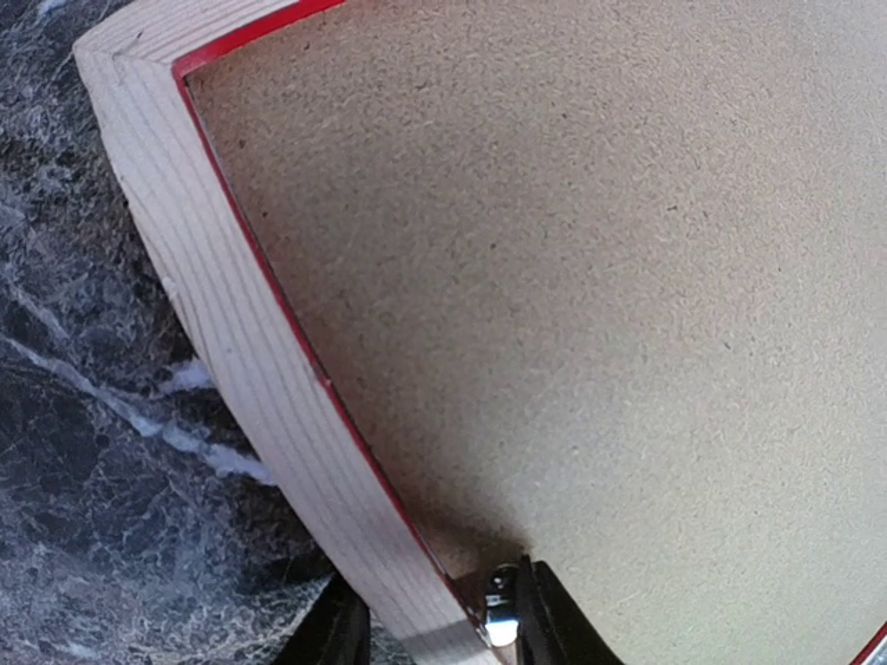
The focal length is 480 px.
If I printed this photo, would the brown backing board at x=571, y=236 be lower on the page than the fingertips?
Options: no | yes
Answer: no
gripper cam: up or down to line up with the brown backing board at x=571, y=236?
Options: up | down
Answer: up
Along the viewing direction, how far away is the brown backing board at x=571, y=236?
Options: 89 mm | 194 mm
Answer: 89 mm
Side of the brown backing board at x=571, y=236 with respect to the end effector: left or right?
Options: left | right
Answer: right
